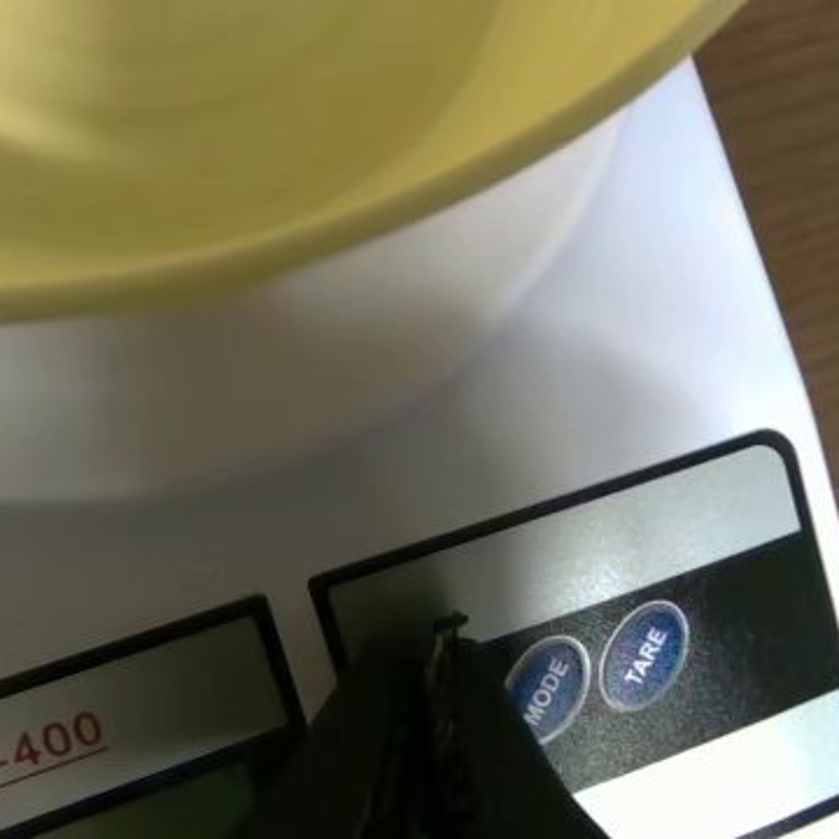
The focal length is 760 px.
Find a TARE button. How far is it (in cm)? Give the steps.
Pixel: (644, 658)
Edge pixels: (604, 696), (684, 615)
Apparent size = √((684 − 604)² + (696 − 615)²) = 114 px
Physical size ≈ 1.5 cm
Distance = focal length × physical size ÷ apparent size = 760 × 1.5 ÷ 114 = 10.0 cm
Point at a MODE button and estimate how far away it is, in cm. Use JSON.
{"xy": [539, 684], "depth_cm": 9.9}
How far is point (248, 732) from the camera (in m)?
0.093
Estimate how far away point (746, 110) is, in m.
0.131
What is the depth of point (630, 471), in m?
0.100
